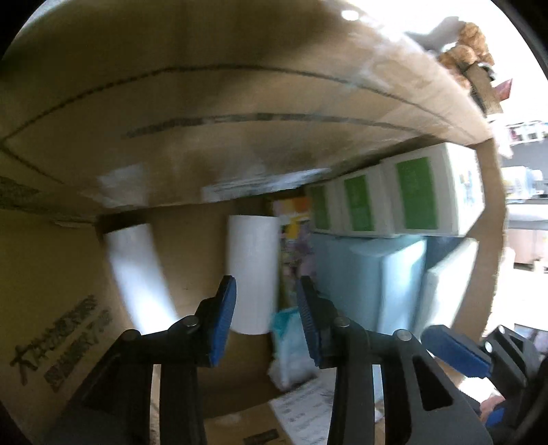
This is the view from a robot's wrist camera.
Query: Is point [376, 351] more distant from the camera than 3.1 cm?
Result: yes
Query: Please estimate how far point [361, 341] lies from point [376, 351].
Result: 0.9 cm or so.
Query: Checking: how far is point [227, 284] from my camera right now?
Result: The camera is 10.7 cm from point [227, 284].
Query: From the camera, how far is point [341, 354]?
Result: Its depth is about 6.1 cm.
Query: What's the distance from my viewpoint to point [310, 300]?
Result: It's about 9.2 cm away.
